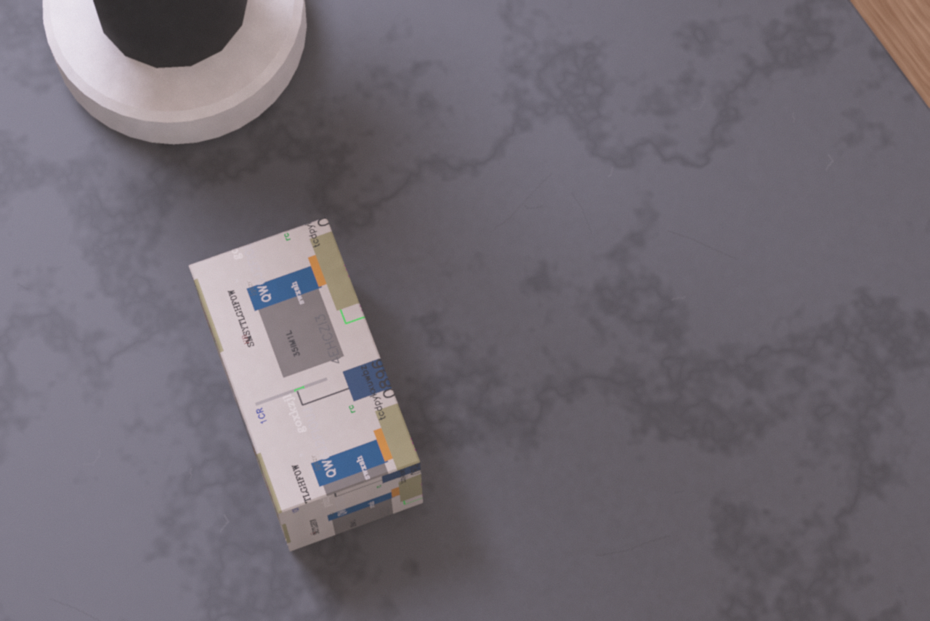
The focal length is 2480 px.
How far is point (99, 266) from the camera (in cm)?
119.3
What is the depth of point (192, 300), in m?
1.187
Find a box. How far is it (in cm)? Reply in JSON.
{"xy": [309, 383], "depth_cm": 109.6}
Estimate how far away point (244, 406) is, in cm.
109.3
